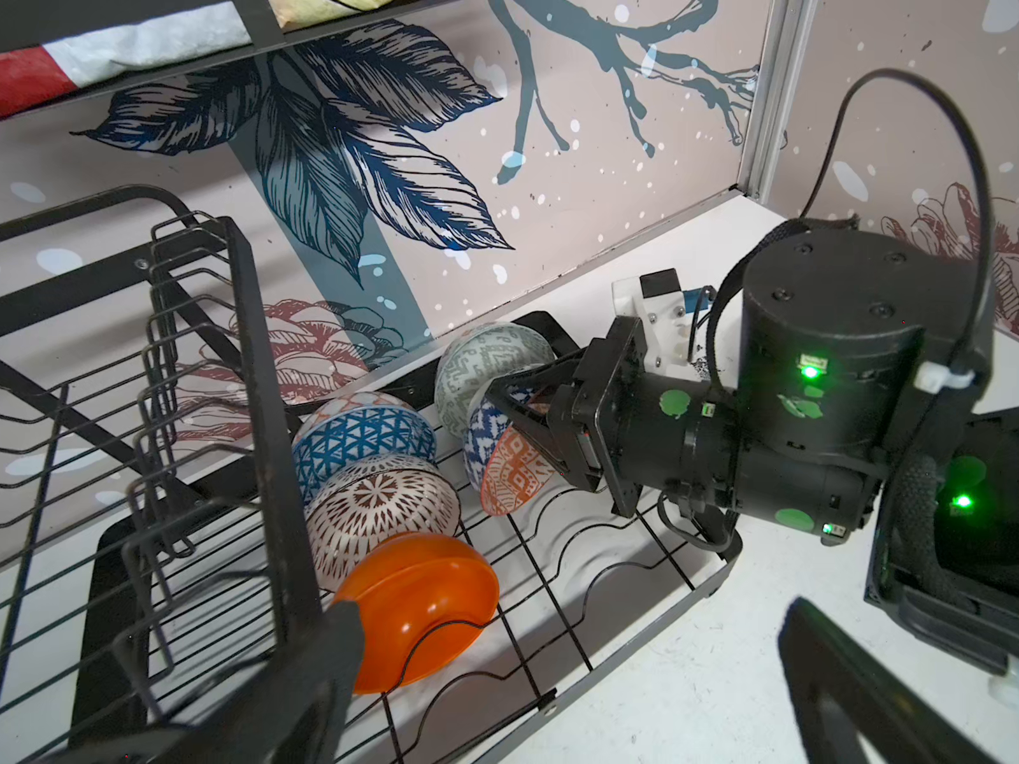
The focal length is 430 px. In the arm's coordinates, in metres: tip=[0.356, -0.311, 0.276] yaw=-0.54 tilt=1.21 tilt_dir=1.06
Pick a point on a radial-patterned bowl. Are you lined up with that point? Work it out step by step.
Radial-patterned bowl: at (382, 514)
Spot straight below the gripper: (597, 740)
Offset right in the picture ≈ -0.143 m
Offset up in the picture ≈ 0.115 m
Picture right, in the arm's axes = (cos(yaw), sin(yaw)) = (cos(-0.54), sin(-0.54)) = (0.858, -0.514)
Picture up, in the arm's axes = (-sin(yaw), cos(yaw)) = (0.514, 0.858)
Move = offset right × picture right + offset up × picture up = -0.143 × (0.858, -0.514) + 0.115 × (0.514, 0.858) = (-0.064, 0.172) m
Target = tip + move = (0.356, -0.311) + (-0.064, 0.172) = (0.292, -0.139) m
Distance to move = √((-0.064)² + 0.172²) = 0.184 m
Lined up (within 0.02 m)? 0.184 ≥ 0.02, so no
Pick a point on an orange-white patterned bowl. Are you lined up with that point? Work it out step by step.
Orange-white patterned bowl: at (516, 472)
Spot straight below the gripper: (597, 740)
Offset right in the picture ≈ -0.048 m
Offset up in the picture ≈ 0.139 m
Picture right, in the arm's axes = (cos(yaw), sin(yaw)) = (cos(-0.54), sin(-0.54)) = (0.858, -0.514)
Picture up, in the arm's axes = (-sin(yaw), cos(yaw)) = (0.514, 0.858)
Move = offset right × picture right + offset up × picture up = -0.048 × (0.858, -0.514) + 0.139 × (0.514, 0.858) = (0.030, 0.144) m
Target = tip + move = (0.356, -0.311) + (0.030, 0.144) = (0.386, -0.167) m
Distance to move = √(0.030² + 0.144²) = 0.147 m
Lined up (within 0.02 m)? 0.147 ≥ 0.02, so no
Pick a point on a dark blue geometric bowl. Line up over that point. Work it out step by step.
Dark blue geometric bowl: at (363, 440)
Spot straight below the gripper: (597, 740)
Offset right in the picture ≈ -0.165 m
Offset up in the picture ≈ 0.163 m
Picture right, in the arm's axes = (cos(yaw), sin(yaw)) = (cos(-0.54), sin(-0.54)) = (0.858, -0.514)
Picture up, in the arm's axes = (-sin(yaw), cos(yaw)) = (0.514, 0.858)
Move = offset right × picture right + offset up × picture up = -0.165 × (0.858, -0.514) + 0.163 × (0.514, 0.858) = (-0.058, 0.225) m
Target = tip + move = (0.356, -0.311) + (-0.058, 0.225) = (0.298, -0.086) m
Distance to move = √((-0.058)² + 0.225²) = 0.232 m
Lined up before the move (within 0.02 m)? 0.232 ≥ 0.02, so no
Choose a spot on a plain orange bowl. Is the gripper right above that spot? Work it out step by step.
Plain orange bowl: at (420, 603)
Spot straight below the gripper: (597, 740)
Offset right in the picture ≈ -0.116 m
Offset up in the picture ≈ 0.068 m
Picture right, in the arm's axes = (cos(yaw), sin(yaw)) = (cos(-0.54), sin(-0.54)) = (0.858, -0.514)
Picture up, in the arm's axes = (-sin(yaw), cos(yaw)) = (0.514, 0.858)
Move = offset right × picture right + offset up × picture up = -0.116 × (0.858, -0.514) + 0.068 × (0.514, 0.858) = (-0.065, 0.118) m
Target = tip + move = (0.356, -0.311) + (-0.065, 0.118) = (0.291, -0.193) m
Distance to move = √((-0.065)² + 0.118²) = 0.135 m
Lined up (within 0.02 m)? 0.135 ≥ 0.02, so no
